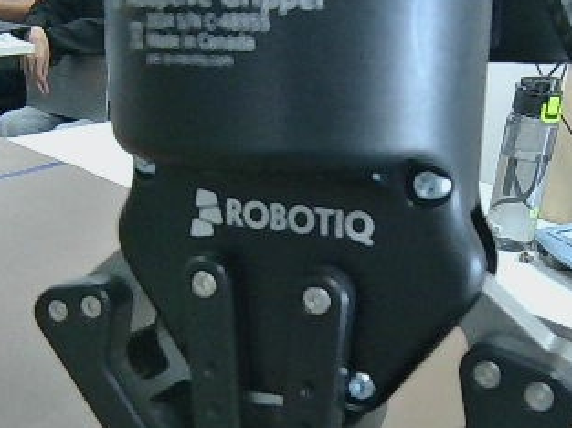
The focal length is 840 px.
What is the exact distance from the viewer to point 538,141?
3.580ft

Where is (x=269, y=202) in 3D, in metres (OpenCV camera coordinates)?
(-0.003, -0.002, 0.159)

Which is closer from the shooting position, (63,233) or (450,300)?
(450,300)

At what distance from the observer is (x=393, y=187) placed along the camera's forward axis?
0.15m

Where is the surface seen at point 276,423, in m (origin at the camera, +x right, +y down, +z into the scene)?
(-0.002, 0.042, 0.169)

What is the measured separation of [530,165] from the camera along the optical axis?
1.11 metres

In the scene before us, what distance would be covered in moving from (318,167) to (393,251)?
0.073 ft

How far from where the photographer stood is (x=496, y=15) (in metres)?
0.17

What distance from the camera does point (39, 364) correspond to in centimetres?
59.7

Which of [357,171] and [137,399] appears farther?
[137,399]

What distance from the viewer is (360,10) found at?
13.4cm

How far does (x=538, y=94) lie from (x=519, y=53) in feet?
3.10

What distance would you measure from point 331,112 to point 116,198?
80.7 cm

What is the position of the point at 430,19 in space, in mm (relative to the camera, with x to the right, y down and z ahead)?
(23, -31, 139)

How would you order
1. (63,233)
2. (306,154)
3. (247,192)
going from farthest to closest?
(63,233) → (247,192) → (306,154)

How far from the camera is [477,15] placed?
0.15 meters

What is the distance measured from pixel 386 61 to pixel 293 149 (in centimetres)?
2.0

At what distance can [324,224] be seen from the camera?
0.16 m

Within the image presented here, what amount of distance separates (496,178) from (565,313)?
0.24 metres

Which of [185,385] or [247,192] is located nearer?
[247,192]

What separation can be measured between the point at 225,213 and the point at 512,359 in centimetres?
6.0

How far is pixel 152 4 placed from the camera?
0.14m

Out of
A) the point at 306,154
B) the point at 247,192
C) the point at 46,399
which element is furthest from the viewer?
the point at 46,399
